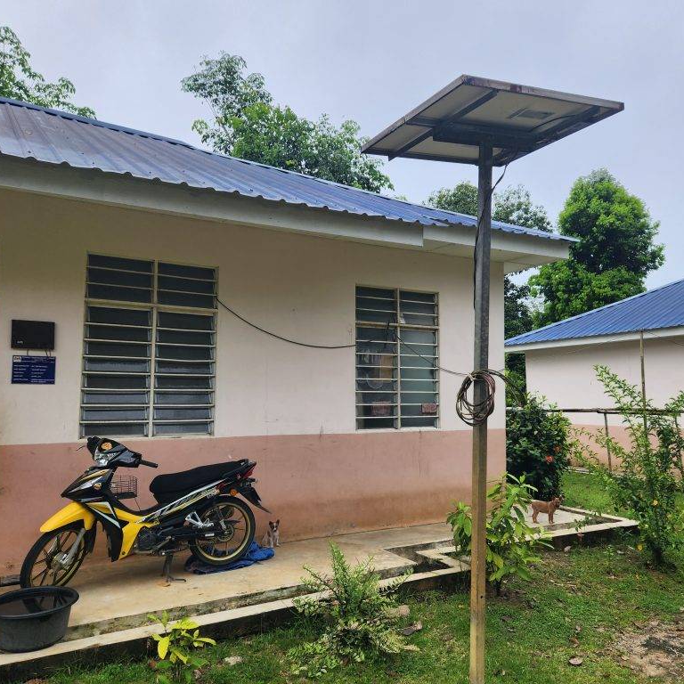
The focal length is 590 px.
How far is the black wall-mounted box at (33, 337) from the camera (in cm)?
464.8
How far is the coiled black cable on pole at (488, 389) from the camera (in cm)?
318.4
